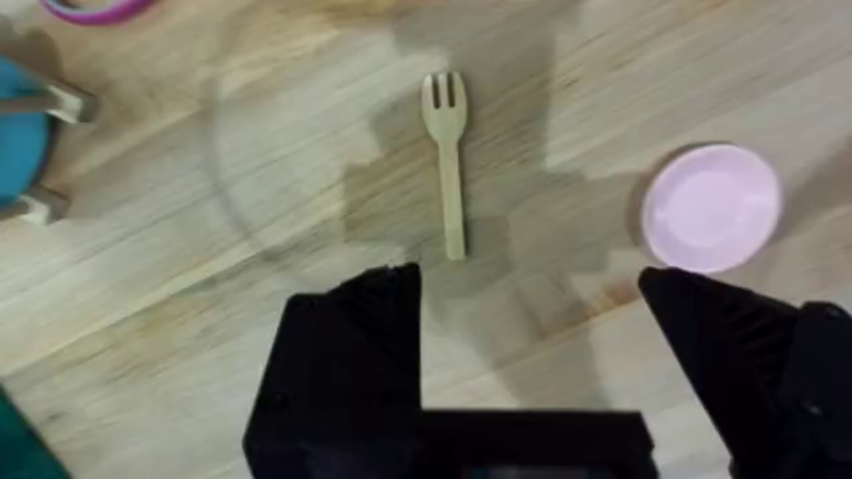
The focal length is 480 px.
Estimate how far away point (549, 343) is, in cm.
32.9
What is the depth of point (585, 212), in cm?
30.1
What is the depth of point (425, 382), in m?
0.338
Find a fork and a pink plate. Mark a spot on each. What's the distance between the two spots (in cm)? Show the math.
Fork: pixel (449, 160), depth ≈ 29.0 cm
Pink plate: pixel (712, 205), depth ≈ 29.2 cm
Gap in the image plane ≈ 16.1 cm
Depth gap = 29.2 - 29.0 = 0.2 cm
Total distance = √(gap in the image plane² + depth gap²) = √(16.1² + 0.2²) = 16.1 cm
